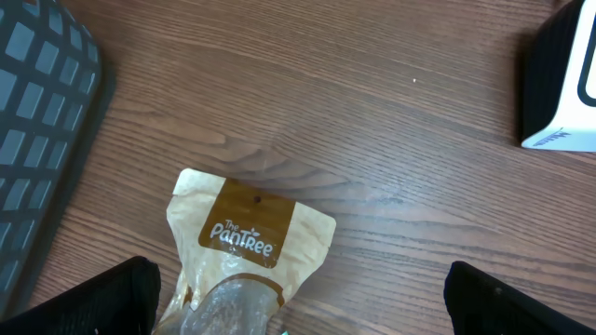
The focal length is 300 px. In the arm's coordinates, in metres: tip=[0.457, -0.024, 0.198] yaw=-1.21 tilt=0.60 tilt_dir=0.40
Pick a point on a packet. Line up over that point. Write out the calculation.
Packet: pixel (253, 237)
Spot straight below the gripper: (303, 234)
Offset right in the picture ~ -0.041 m
Offset up in the picture ~ -0.002 m
Picture right, in the arm's axes = (cos(yaw), sin(yaw)) = (cos(-1.21), sin(-1.21)) = (0.353, -0.936)
Picture up, in the arm's axes = (-sin(yaw), cos(yaw)) = (0.936, 0.353)
Move = offset right * picture right + offset up * picture up = -0.041 * (0.353, -0.936) + (-0.002) * (0.936, 0.353) = (-0.016, 0.038) m
New position = tip + move = (0.457, -0.024) + (-0.016, 0.038) = (0.441, 0.014) m
Length of the move = sqrt((-0.016)**2 + 0.038**2) = 0.041 m
Lined up before the move (within 0.02 m)? 0.041 >= 0.02, so no
